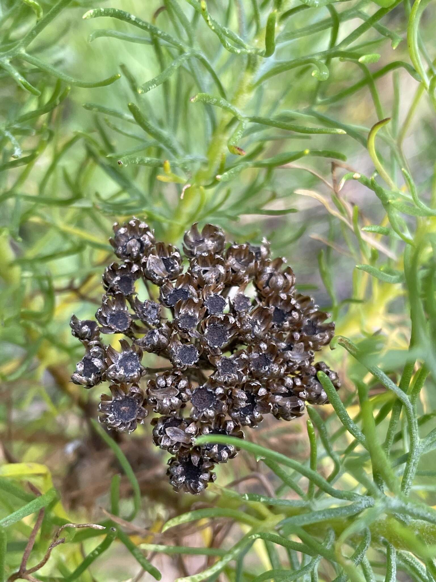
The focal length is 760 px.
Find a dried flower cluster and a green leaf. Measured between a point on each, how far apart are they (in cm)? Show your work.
Dried flower cluster: pixel (203, 344), depth ≈ 11.2 cm
Green leaf: pixel (123, 466), depth ≈ 12.7 cm
Gap across the image ≈ 2.5 cm
Depth gap = 12.7 − 11.2 = 1.5 cm
Total distance = √(gap across the image² + depth gap²) = √(2.5² + 1.5²) = 2.9 cm
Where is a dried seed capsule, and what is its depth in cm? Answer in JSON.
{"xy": [123, 408], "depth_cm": 11.2}
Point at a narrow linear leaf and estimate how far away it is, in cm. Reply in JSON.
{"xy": [381, 274], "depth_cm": 12.4}
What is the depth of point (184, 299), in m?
0.11
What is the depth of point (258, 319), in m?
0.12
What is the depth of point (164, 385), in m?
0.11
